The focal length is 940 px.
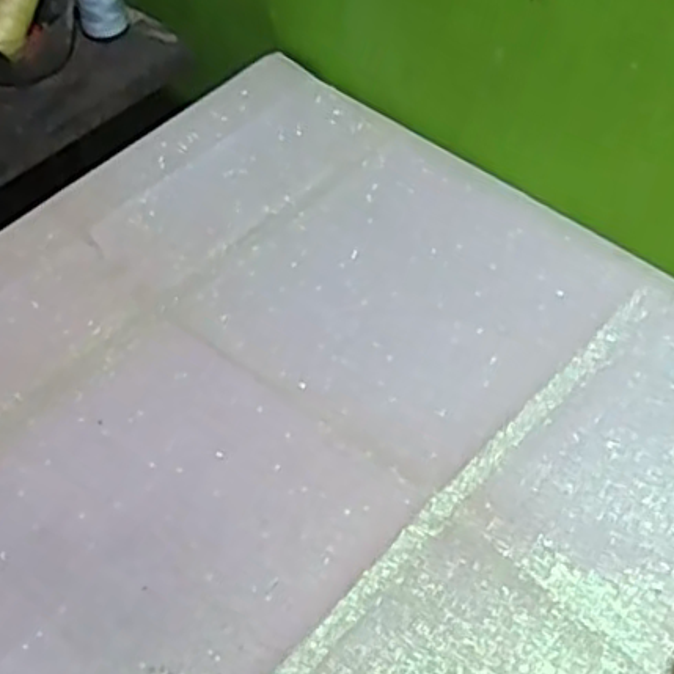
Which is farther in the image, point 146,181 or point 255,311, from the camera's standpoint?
point 146,181

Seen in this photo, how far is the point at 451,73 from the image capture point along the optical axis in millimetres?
804

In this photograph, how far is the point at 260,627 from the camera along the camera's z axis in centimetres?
56.9

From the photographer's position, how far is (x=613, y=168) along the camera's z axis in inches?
28.23

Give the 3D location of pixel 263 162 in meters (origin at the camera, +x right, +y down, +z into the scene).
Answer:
(-0.065, -0.153, 0.832)

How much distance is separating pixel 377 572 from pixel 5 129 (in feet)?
1.89

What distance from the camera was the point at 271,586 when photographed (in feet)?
1.93

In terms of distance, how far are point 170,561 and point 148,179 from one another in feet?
1.18

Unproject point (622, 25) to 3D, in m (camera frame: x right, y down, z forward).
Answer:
(0.192, -0.209, 0.653)

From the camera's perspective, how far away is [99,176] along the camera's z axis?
812 mm

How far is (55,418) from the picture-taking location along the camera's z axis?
675 mm

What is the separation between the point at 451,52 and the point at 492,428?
0.33 metres

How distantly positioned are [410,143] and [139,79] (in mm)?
291

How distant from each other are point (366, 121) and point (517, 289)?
0.23 metres

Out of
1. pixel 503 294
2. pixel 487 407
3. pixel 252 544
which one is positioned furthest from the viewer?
pixel 503 294

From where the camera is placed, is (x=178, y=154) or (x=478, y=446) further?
(x=178, y=154)

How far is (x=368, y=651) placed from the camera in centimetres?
55.7

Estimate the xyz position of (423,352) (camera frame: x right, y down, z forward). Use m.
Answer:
(0.065, 0.012, 0.709)

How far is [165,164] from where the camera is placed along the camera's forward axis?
0.82 m

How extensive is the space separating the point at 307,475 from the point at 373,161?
323mm

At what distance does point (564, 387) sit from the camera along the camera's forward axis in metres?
0.68

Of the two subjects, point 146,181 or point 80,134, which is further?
point 80,134

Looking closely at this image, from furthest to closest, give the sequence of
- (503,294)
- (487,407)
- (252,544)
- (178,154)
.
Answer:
(178,154) → (503,294) → (487,407) → (252,544)
